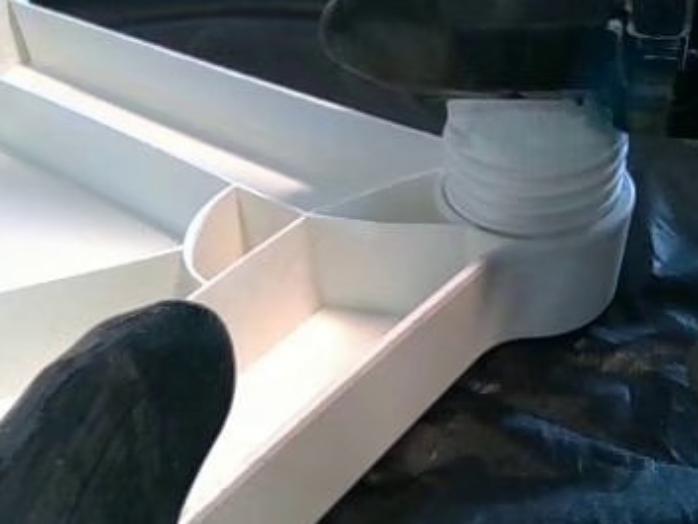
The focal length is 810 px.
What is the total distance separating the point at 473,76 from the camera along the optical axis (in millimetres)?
166

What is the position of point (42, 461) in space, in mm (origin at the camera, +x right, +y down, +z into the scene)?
(-24, 16, 66)

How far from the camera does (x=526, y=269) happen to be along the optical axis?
8.09 inches

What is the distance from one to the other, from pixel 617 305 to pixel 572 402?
0.040 m

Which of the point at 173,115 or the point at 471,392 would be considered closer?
the point at 471,392

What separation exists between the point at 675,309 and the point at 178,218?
152 millimetres

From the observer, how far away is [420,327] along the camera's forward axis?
0.184m

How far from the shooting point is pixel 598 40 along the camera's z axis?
0.155 m

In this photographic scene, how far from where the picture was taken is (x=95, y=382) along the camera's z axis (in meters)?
0.074

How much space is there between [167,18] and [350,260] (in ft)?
0.910

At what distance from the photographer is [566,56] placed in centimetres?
15.8

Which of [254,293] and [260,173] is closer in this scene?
[254,293]

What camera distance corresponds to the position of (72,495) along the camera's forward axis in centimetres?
6.6

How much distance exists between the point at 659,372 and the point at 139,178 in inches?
6.77

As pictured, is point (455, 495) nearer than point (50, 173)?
Yes

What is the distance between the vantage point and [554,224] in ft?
0.654

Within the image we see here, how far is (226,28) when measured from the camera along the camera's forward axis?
422mm

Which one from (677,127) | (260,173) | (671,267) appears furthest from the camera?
(260,173)

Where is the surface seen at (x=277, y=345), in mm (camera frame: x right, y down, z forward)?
(-19, 23, 220)

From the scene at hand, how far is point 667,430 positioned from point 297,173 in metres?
0.153

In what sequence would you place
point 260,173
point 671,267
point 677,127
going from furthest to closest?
point 260,173, point 671,267, point 677,127

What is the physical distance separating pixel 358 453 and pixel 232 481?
0.122 ft

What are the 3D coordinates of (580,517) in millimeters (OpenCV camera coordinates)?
(50, 55, 172)
